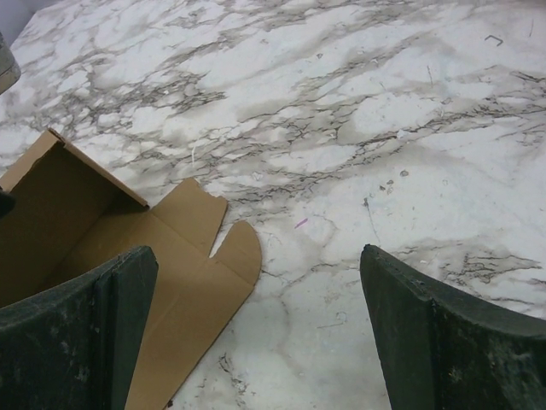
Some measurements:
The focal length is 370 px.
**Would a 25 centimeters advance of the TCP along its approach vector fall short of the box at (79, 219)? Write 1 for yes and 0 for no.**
0

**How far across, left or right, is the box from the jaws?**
Left 17.5 centimeters

